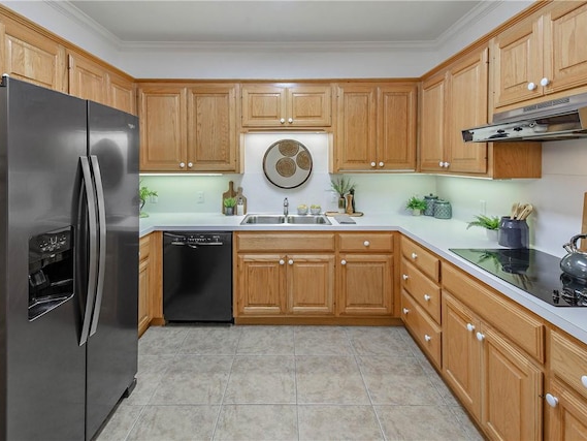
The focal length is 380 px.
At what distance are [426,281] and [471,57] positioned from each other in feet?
5.02

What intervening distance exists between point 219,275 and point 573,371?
2.56 m

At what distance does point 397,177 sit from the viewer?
3928mm

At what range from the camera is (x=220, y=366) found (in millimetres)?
2663

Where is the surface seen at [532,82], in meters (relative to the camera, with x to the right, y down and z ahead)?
(1.22, -0.71, 1.95)

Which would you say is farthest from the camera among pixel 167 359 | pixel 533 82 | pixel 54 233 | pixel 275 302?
pixel 275 302

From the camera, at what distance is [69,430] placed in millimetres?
1603

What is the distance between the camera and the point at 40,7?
261 centimetres

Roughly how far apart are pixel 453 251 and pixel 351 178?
1856mm

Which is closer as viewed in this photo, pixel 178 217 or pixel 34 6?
pixel 34 6

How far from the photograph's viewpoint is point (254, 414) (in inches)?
83.5

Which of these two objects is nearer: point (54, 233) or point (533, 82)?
point (54, 233)

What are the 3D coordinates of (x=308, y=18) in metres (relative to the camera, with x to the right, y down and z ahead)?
(0.13, -1.65, 3.09)

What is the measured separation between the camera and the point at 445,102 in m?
3.00

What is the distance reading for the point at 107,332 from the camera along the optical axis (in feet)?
6.37

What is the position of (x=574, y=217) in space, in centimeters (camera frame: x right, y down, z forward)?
(152, -2, 206)

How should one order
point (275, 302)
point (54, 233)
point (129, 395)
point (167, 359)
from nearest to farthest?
point (54, 233) < point (129, 395) < point (167, 359) < point (275, 302)

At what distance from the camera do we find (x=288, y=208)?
391 centimetres

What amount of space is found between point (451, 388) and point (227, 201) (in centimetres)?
252

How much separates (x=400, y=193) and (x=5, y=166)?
3403mm

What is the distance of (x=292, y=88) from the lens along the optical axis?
11.5 feet

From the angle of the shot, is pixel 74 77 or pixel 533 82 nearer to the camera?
pixel 533 82

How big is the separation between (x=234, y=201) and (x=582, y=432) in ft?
10.3
